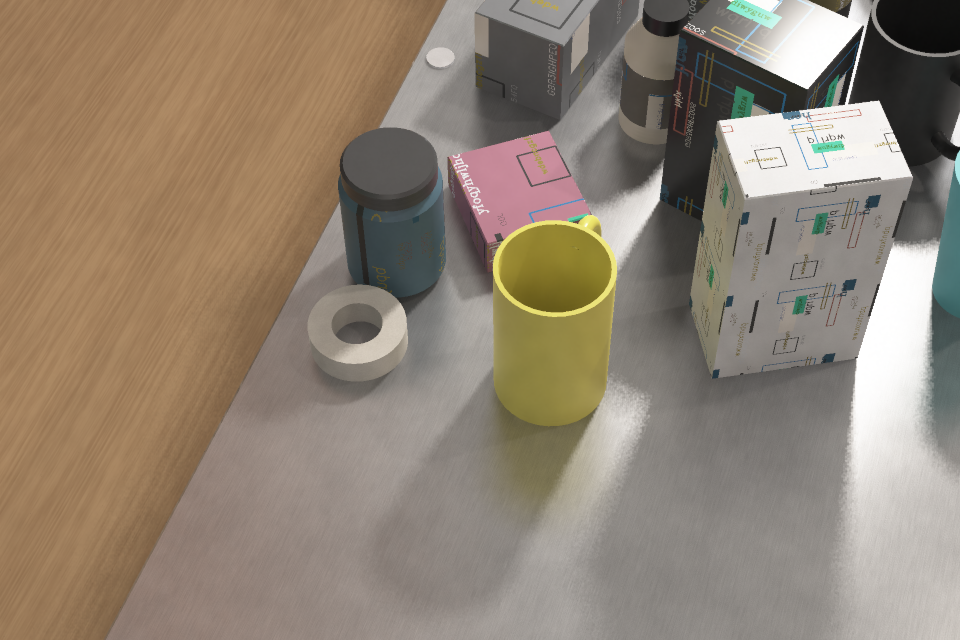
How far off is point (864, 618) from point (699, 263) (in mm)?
234

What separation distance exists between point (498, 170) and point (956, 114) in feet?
1.02

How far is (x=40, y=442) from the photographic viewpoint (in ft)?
6.09

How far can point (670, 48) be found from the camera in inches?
40.88

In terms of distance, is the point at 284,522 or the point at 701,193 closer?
the point at 284,522

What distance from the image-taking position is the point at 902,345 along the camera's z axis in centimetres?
99.5

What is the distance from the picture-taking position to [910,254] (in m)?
1.04

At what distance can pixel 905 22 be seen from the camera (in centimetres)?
107.5

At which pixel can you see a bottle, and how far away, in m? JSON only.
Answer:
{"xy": [651, 70], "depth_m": 1.047}

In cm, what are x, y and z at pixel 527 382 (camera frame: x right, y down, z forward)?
(2.8, 3.7, 93.0)

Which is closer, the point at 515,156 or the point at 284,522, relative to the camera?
the point at 284,522

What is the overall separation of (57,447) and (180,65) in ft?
2.10

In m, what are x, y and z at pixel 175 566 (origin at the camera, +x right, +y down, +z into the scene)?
(-0.174, 0.141, 0.906)

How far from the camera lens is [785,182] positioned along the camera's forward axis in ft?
2.80

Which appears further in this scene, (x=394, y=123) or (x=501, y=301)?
(x=394, y=123)

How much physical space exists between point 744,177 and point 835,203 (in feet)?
0.17

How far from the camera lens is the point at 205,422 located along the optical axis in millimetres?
1872

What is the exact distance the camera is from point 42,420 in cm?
187.6
